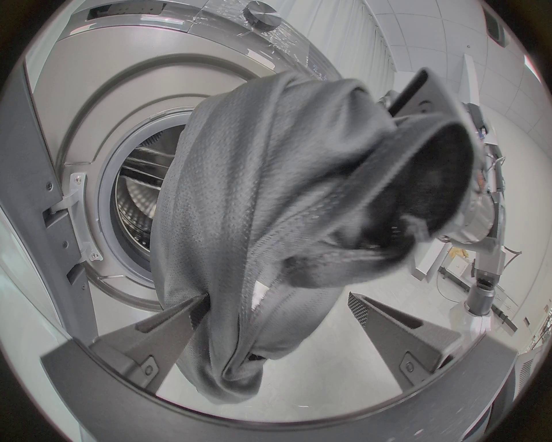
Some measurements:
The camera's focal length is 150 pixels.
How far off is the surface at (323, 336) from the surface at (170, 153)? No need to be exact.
Looks like 88cm.
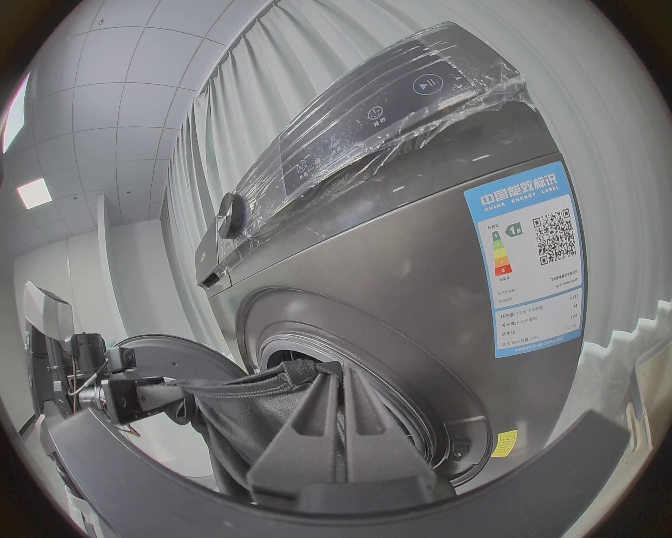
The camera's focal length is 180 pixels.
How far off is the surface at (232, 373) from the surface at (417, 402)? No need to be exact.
Looks like 36cm.
